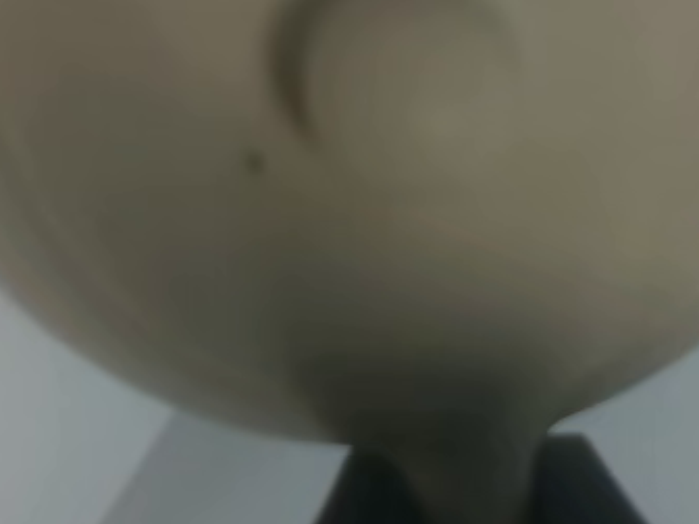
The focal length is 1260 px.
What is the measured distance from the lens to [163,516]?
1.525 feet

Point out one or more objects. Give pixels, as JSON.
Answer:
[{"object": "brown teapot", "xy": [375, 32]}]

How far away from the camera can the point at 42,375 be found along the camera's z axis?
1.146 ft

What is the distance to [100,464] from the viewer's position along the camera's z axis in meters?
0.419

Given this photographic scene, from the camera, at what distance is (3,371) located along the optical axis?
1.090 feet

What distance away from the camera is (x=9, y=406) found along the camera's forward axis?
0.348 m

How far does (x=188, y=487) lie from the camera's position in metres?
0.460

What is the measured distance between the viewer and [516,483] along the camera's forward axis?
4.36 inches

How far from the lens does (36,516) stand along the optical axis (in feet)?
1.334
